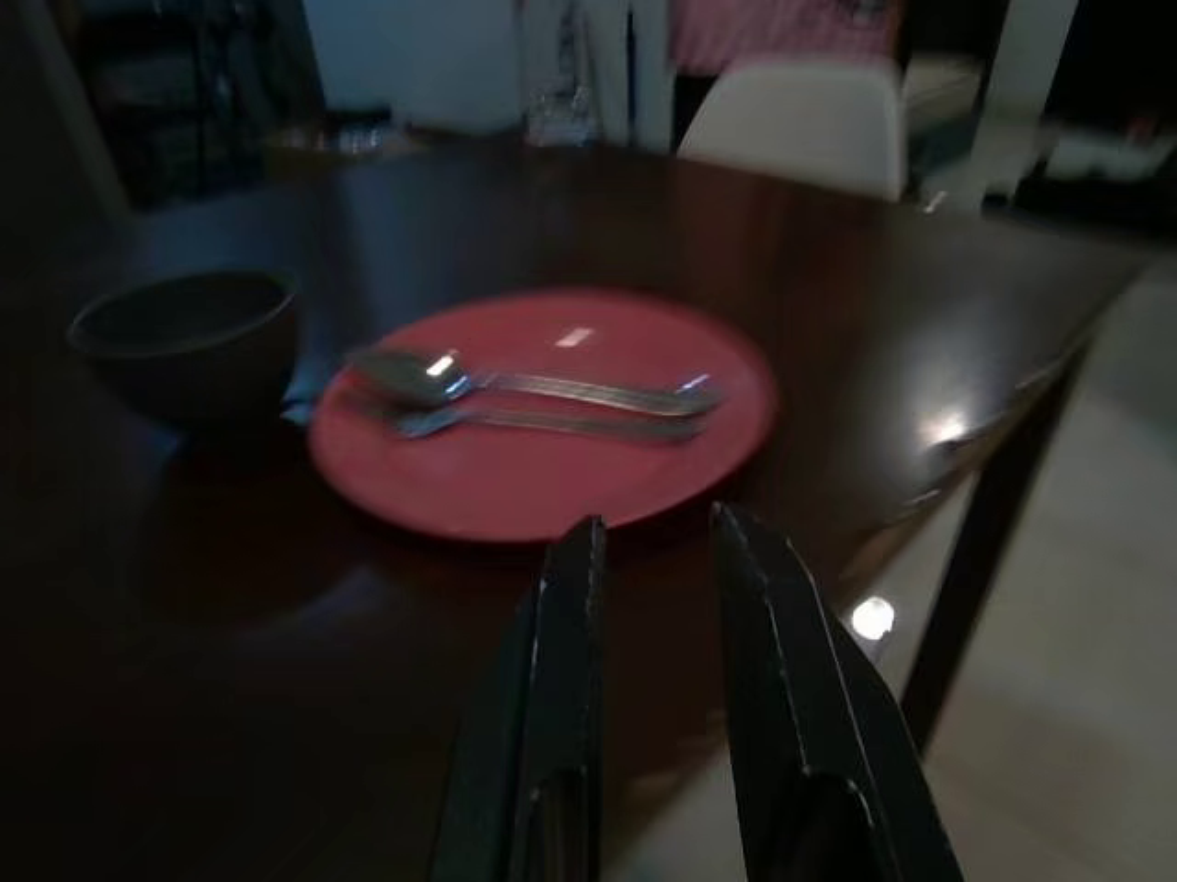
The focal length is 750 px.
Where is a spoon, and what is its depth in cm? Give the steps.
Position in the image: (423, 381)
Opposite edges: (363, 376), (720, 398)
Apparent span = sqrt((720 - 363)**2 + (398 - 376)**2) = 358 px
True span ~ 19.0 cm
Depth = focal length * true span / apparent span = 750 * 19.0 / 358 = 39.8 cm
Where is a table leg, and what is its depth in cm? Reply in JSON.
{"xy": [1003, 487], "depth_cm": 66.8}
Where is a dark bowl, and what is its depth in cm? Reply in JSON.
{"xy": [197, 350], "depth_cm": 36.4}
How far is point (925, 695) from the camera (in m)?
0.820
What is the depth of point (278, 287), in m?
0.427
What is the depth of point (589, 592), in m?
0.089
